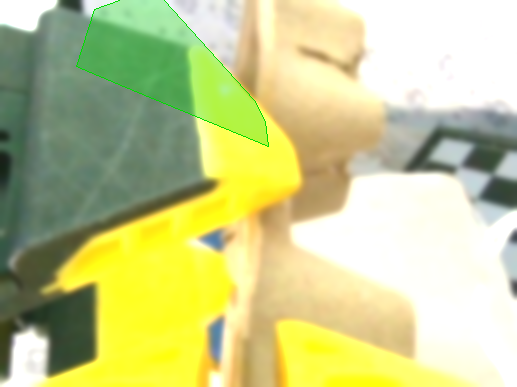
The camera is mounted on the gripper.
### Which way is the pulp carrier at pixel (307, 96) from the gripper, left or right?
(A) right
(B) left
A

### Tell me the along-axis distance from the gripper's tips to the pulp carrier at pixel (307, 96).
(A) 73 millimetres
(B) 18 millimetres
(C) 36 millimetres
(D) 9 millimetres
A

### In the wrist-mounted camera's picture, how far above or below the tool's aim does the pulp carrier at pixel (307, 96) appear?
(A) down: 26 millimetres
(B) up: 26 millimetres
B

